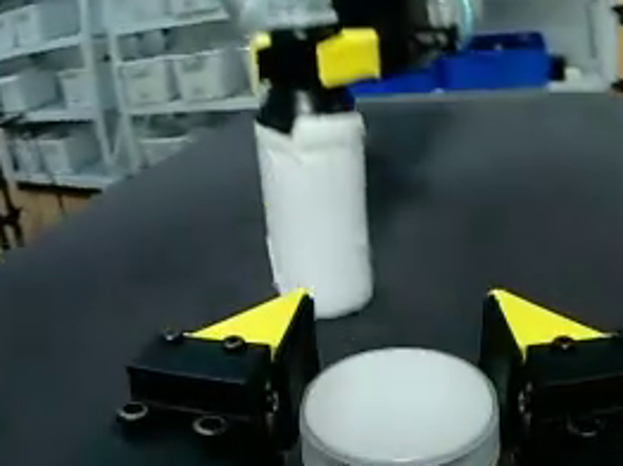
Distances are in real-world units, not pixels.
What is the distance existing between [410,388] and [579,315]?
0.225 m

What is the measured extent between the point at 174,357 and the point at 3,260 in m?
0.476

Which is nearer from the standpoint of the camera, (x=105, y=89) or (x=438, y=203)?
(x=438, y=203)

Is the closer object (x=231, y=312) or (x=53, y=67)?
(x=231, y=312)

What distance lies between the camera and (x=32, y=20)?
219.0 cm

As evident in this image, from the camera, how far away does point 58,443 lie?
0.243 metres

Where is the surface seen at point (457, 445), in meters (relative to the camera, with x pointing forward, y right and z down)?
(0.080, 0.023, 0.038)

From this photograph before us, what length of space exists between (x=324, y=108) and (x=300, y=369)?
7.16 inches

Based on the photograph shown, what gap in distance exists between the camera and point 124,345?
320 mm

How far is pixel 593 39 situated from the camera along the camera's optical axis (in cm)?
183.7

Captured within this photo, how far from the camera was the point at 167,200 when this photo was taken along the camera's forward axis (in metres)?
0.542

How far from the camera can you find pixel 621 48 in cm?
149.2

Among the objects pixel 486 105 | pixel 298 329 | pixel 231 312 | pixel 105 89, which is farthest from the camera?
pixel 105 89

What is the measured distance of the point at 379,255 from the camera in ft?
1.296

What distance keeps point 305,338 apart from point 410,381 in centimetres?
3.0

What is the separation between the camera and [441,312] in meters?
0.312

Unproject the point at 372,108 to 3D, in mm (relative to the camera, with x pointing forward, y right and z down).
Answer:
(877, 108, -224)

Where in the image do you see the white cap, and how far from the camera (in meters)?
(398, 429), 0.086 meters
